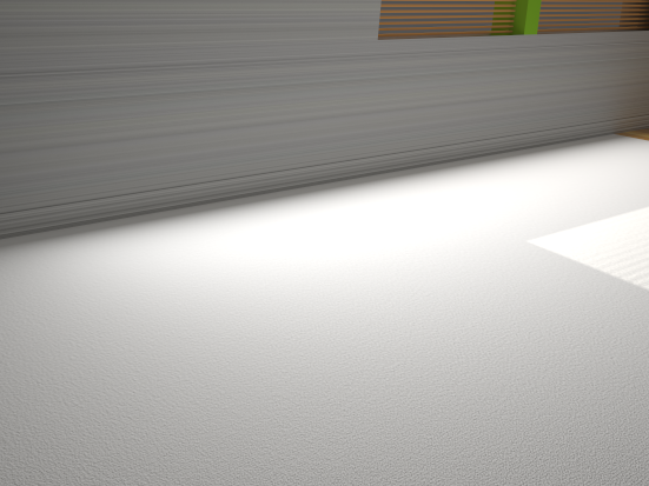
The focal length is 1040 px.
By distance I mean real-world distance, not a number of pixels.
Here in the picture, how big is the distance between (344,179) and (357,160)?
12 centimetres

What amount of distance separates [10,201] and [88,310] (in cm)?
79

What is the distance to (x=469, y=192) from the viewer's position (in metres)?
4.94

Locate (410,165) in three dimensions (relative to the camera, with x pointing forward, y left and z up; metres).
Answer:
(5.34, -0.44, 0.40)

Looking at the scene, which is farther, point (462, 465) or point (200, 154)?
point (200, 154)

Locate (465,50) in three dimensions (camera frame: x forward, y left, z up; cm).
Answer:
(545, -73, 101)

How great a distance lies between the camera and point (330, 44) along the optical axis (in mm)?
4668

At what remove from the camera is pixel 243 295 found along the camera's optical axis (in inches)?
130

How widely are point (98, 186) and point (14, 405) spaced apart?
160 cm

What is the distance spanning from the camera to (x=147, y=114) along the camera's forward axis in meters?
3.99

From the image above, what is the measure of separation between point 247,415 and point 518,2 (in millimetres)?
3958

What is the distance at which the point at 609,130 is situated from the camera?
6842mm

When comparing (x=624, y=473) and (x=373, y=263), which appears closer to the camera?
(x=624, y=473)

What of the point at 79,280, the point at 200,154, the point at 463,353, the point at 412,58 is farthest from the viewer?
the point at 412,58

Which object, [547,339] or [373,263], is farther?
[373,263]

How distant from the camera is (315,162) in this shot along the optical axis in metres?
4.79

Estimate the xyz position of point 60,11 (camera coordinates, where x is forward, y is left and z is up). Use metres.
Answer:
(3.59, 0.93, 0.82)

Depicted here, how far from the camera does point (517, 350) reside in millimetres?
3057

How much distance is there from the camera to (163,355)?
9.13ft

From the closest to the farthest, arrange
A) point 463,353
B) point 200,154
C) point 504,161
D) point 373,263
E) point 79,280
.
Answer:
point 463,353 < point 79,280 < point 373,263 < point 200,154 < point 504,161

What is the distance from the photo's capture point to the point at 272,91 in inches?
176

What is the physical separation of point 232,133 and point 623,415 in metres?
2.20

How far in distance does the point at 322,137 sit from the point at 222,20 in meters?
0.85
